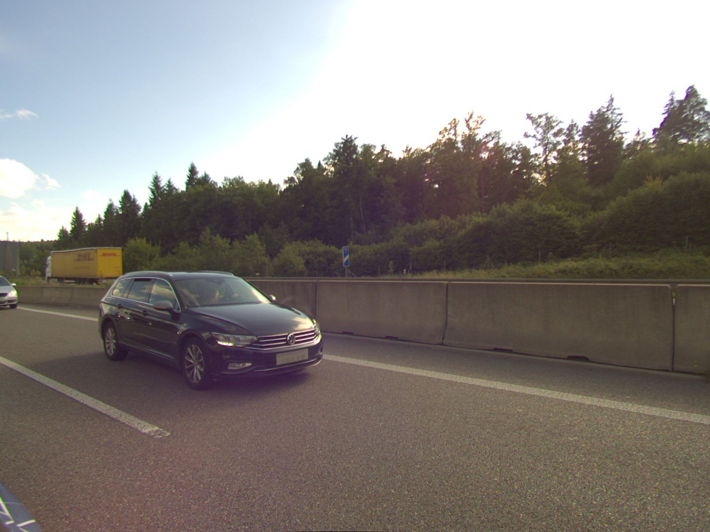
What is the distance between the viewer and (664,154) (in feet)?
176

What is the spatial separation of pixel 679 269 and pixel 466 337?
21572 mm

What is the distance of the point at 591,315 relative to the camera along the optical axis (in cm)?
695

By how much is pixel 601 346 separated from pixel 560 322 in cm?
67

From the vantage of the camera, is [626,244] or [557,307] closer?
[557,307]

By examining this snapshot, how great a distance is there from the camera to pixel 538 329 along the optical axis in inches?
293

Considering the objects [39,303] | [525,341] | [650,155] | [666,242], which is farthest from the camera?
[650,155]

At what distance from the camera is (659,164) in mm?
46474

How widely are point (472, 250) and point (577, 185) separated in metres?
30.9

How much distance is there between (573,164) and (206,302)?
6366 centimetres

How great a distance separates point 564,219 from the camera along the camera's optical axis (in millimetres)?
34445

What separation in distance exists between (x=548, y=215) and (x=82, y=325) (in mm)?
32115

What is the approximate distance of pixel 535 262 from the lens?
3531 centimetres

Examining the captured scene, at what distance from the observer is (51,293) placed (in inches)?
838

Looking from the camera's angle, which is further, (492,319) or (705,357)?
(492,319)

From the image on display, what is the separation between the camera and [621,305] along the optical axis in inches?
265

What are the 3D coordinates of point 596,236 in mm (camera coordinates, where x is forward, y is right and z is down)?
(33240, 17823, -2105)

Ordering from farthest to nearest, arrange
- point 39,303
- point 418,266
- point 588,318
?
point 418,266 → point 39,303 → point 588,318

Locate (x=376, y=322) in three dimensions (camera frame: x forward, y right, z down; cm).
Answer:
(956, 46, 117)

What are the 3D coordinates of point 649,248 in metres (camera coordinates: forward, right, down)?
(30.76, 20.06, -1.16)

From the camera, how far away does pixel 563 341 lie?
7139 mm

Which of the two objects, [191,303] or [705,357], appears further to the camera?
[191,303]

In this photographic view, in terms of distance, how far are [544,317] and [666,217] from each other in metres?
28.8
